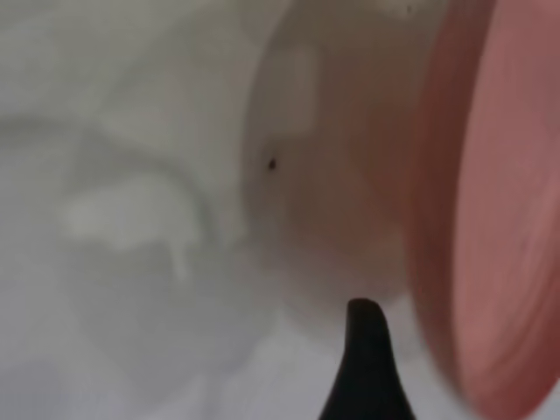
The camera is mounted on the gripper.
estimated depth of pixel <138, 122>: 22 cm.
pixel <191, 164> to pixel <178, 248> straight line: 4 cm.
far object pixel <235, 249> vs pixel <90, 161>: Pixel <235, 249>.
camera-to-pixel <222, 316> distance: 24 cm.
